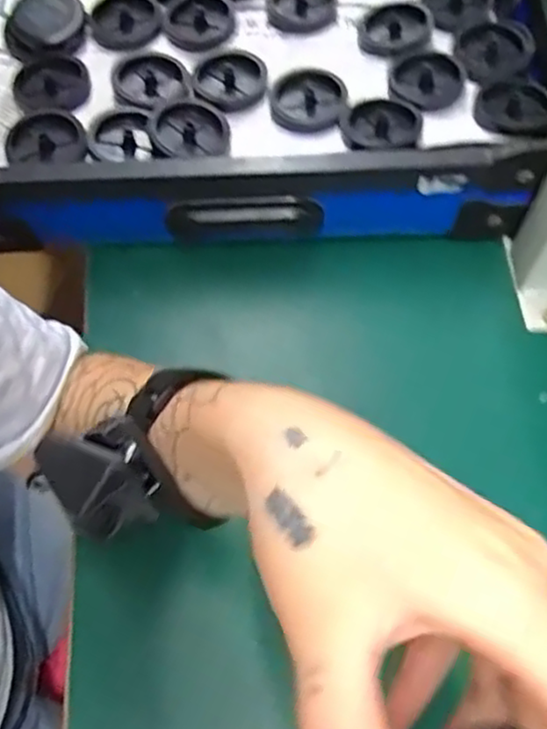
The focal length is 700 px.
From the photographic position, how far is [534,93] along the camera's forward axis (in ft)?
1.57

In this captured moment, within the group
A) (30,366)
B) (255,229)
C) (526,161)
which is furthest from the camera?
(255,229)

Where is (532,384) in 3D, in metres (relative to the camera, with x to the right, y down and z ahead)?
(0.175, 0.014, 0.471)

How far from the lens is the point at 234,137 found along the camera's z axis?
47.4cm

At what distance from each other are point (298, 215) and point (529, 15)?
9.58 inches

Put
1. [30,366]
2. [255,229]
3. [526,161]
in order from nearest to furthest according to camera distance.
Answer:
[30,366] → [526,161] → [255,229]

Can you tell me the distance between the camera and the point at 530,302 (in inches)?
19.57

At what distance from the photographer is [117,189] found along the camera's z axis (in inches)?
17.85

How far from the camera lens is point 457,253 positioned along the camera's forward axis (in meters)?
0.52

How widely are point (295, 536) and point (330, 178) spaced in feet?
1.01

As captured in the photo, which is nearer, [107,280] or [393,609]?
[393,609]

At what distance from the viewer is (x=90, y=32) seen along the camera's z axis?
0.52 metres

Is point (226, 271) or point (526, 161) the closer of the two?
point (526, 161)

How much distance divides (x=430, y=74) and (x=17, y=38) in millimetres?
290

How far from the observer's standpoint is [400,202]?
18.63 inches

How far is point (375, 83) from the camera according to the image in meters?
0.49

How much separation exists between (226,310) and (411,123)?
0.18 meters

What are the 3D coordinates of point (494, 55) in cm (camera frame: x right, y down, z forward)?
(15.8, -21.9, 50.5)

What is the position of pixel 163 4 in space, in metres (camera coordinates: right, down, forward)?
(-0.081, -0.264, 0.527)

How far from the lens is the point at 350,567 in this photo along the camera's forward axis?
0.599 ft

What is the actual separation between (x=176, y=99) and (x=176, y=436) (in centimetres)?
30.1

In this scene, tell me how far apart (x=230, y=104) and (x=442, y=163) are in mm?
149

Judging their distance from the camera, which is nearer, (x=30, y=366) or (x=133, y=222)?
(x=30, y=366)
